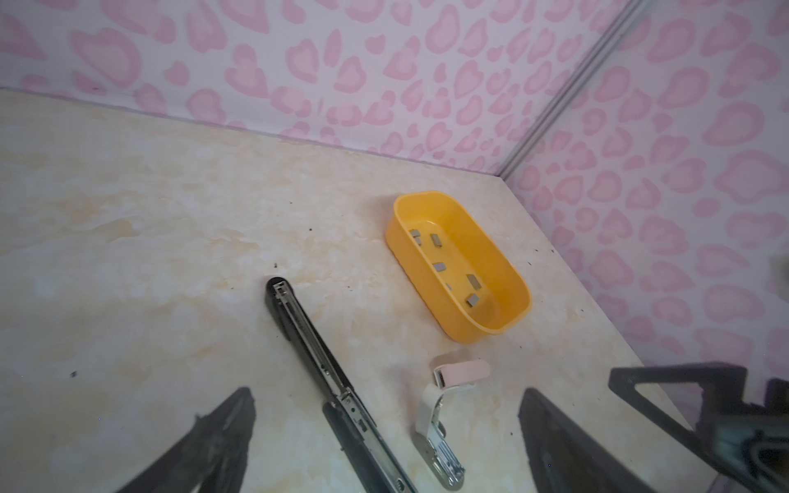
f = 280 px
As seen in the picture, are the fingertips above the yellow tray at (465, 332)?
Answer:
No.
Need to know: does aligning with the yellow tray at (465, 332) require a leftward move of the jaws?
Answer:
no
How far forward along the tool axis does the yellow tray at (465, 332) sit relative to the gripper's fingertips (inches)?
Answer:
8.6 in or so.
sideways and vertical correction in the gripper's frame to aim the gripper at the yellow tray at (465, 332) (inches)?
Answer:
Go 4.4 in right and 6.8 in down.
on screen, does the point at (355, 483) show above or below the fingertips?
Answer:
In the image, the point at (355, 483) is below the fingertips.
